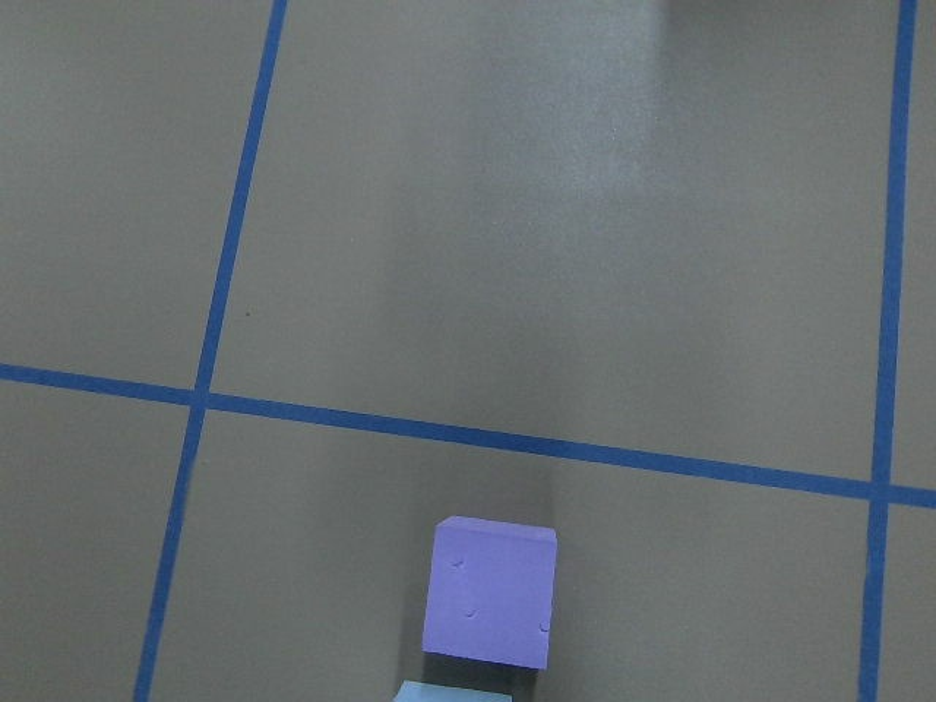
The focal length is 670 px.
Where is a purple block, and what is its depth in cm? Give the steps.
Location: (489, 607)
Endpoints: (430, 584), (552, 599)
Size in pixels = sqrt((552 - 430)**2 + (599 - 584)**2) = 123 px
Physical size ~ 6.0 cm
Depth = focal length * physical size / size in pixels = 670 * 6.0 / 123 = 32.7 cm
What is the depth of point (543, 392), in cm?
40.2
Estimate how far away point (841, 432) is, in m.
0.382
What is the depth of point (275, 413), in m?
0.416
